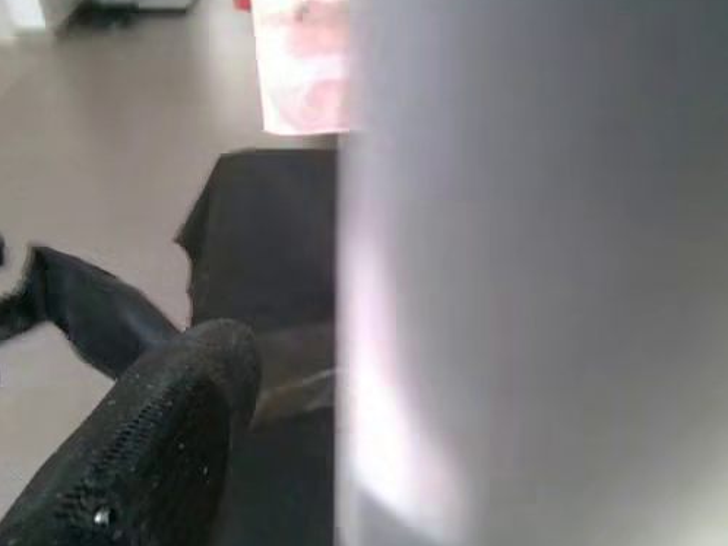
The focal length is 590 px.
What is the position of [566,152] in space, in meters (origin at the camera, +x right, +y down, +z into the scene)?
(0.017, -0.010, 0.049)

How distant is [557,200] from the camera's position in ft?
0.166

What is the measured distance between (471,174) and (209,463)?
50mm

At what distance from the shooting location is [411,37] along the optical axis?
0.062 metres

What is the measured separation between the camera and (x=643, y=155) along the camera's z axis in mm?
46

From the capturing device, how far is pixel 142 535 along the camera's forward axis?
0.065m

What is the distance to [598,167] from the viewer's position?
48 mm

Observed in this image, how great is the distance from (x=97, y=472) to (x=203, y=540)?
19mm

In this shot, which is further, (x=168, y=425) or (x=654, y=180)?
(x=168, y=425)

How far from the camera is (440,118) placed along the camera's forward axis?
0.061 metres

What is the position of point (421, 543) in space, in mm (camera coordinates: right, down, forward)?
(8, 36, 79)

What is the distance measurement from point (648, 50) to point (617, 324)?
0.023m

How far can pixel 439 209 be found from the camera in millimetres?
61

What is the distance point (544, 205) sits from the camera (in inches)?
2.04

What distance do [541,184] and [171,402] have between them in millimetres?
51

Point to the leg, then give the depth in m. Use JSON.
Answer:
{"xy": [586, 286], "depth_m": 0.052}

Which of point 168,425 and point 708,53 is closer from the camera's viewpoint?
point 708,53

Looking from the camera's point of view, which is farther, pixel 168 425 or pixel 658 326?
pixel 168 425
